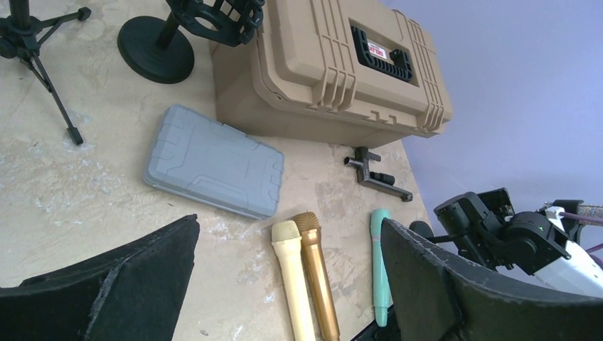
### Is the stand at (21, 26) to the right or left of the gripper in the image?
left

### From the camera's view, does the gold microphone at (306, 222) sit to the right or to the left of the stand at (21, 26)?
right

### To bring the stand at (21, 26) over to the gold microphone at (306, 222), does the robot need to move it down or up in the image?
down

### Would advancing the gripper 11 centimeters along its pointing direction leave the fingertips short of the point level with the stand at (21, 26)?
yes

